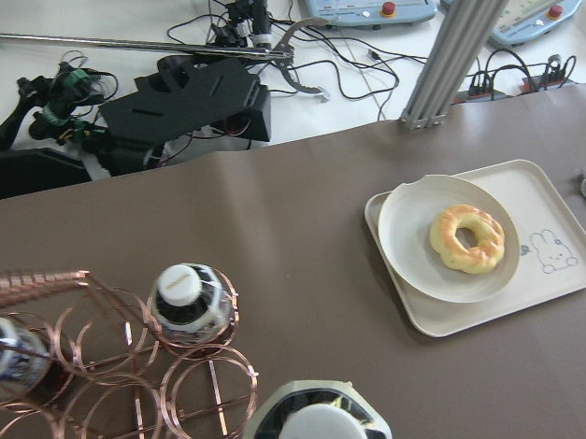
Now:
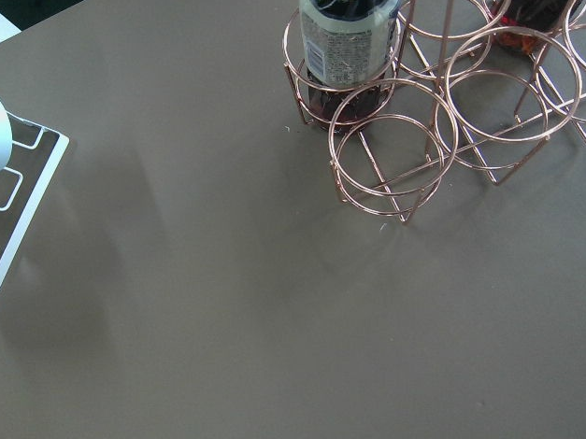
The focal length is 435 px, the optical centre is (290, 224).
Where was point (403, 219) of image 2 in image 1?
out of view
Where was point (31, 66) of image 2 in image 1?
out of view
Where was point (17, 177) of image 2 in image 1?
out of view
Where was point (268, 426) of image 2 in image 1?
out of view
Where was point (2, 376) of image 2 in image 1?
out of view
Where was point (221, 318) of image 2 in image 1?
out of view
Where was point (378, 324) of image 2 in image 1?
out of view
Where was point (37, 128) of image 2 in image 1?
out of view
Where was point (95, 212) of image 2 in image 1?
out of view
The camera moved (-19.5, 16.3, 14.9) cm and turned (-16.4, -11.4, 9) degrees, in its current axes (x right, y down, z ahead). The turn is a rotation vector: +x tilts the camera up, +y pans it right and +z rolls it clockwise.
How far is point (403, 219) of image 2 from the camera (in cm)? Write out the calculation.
Match in image 1: out of view, so can't triangulate
Estimated depth ≈ 40.0 cm
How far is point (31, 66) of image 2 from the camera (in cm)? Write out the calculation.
Match in image 1: out of view, so can't triangulate
Estimated depth ≈ 50.8 cm
